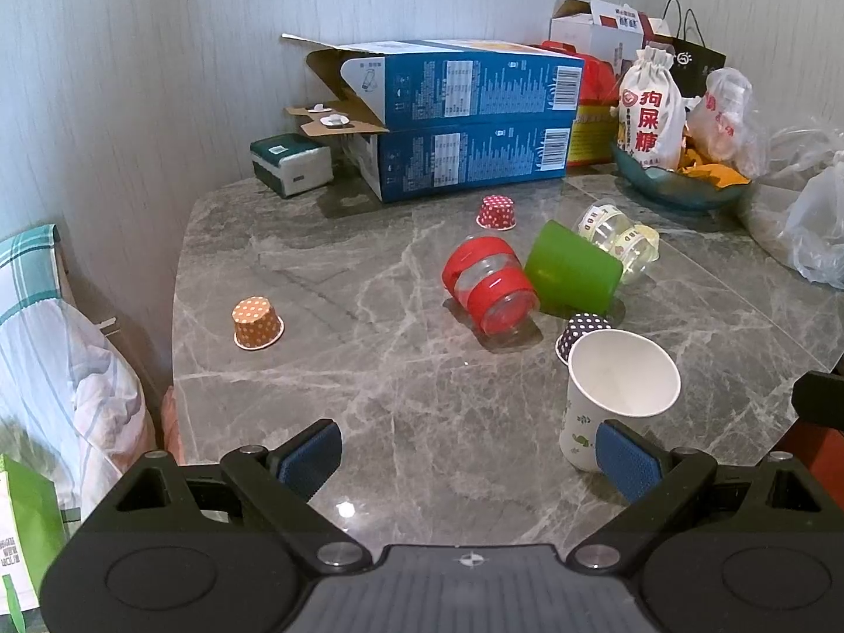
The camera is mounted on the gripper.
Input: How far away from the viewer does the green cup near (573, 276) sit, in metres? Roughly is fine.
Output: Around 0.37 m.
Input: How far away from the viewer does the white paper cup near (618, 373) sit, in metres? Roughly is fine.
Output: Around 0.27 m.
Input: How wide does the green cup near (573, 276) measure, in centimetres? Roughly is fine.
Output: I'd put it at 8 cm.
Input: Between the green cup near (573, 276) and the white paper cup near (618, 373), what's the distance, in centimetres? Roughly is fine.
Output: roughly 13 cm
